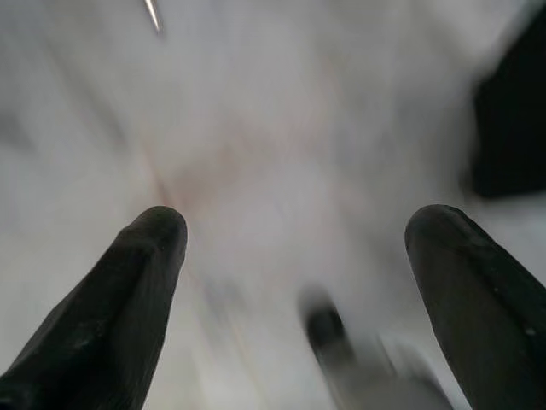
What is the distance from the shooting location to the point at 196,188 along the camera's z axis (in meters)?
0.641

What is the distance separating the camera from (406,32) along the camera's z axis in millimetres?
785

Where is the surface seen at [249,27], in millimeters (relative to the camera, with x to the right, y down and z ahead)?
(-57, -399, 755)

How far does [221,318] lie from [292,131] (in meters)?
0.376

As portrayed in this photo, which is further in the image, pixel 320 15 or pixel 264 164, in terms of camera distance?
pixel 320 15

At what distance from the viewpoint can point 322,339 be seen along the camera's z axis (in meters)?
0.563

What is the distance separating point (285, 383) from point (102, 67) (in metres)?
0.773

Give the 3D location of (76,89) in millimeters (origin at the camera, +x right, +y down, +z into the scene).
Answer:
(-462, -275, 786)

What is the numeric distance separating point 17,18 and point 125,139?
44.9cm

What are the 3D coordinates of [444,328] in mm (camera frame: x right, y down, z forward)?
(41, 29, 83)

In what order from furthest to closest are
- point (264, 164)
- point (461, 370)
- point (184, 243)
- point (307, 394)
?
point (264, 164) > point (307, 394) > point (184, 243) > point (461, 370)

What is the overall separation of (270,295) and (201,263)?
0.437 ft

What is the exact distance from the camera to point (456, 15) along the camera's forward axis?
790 millimetres

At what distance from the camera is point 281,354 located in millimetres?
579

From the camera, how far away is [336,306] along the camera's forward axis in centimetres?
59.5

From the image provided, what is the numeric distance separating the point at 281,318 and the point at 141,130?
47.5 cm

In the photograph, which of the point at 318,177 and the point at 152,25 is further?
the point at 152,25

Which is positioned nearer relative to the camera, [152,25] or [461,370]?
[461,370]

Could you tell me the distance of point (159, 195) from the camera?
658 millimetres

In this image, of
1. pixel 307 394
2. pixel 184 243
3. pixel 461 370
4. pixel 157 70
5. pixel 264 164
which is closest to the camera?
pixel 461 370

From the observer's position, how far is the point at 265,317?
1.945 ft

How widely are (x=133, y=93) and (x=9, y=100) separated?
0.322 m

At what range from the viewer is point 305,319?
586mm
